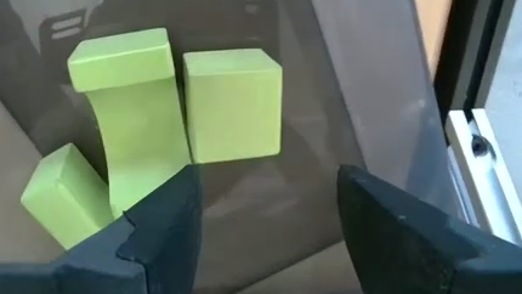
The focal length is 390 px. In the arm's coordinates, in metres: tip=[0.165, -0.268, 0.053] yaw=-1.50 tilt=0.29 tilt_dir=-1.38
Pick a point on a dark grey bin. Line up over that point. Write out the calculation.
Dark grey bin: at (6, 39)
Going straight down, the gripper lands at: (237, 151)
Error right in the picture ≈ -0.073 m
Error up in the picture ≈ 0.036 m
Picture right, in the arm's axes = (cos(yaw), sin(yaw)) = (cos(-1.50), sin(-1.50)) = (0.071, -0.997)
Picture up, in the arm's axes = (-sin(yaw), cos(yaw)) = (0.997, 0.071)
Move = error right · picture right + error up · picture up = -0.073 · (0.071, -0.997) + 0.036 · (0.997, 0.071) = (0.031, 0.075) m
Target = tip + move = (0.165, -0.268) + (0.031, 0.075) = (0.196, -0.193) m
Distance to move = √(0.031² + 0.075²) = 0.081 m
Lined up already (within 0.02 m)? 0.081 ≥ 0.02, so no
